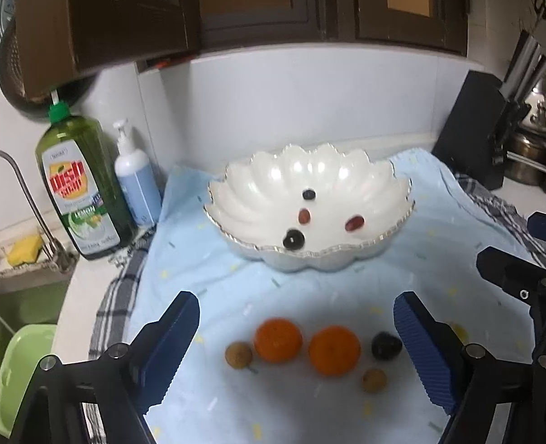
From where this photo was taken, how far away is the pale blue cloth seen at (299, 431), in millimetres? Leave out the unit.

183

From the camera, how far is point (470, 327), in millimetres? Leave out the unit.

228

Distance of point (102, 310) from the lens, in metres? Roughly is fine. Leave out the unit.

0.30

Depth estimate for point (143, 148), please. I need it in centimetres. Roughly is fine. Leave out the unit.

43

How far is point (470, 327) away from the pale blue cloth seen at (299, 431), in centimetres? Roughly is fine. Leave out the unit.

21

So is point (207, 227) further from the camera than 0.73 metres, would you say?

No

